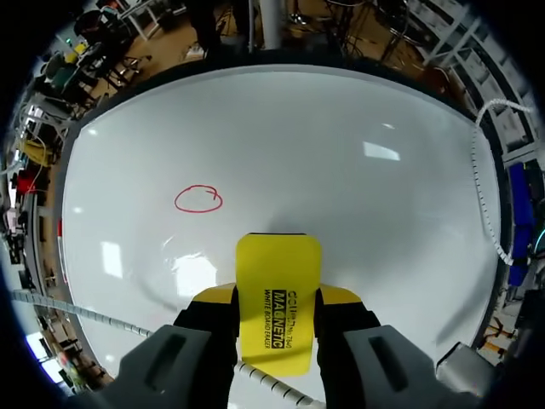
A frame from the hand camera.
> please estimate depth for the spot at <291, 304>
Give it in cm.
8.7 cm.
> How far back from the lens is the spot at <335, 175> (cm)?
14.7 cm.
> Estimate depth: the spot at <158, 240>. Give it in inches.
5.8 in.
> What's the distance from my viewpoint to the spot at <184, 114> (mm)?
158 mm.
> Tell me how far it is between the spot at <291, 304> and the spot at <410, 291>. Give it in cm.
14.6 cm.
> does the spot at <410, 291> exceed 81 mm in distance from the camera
Yep.
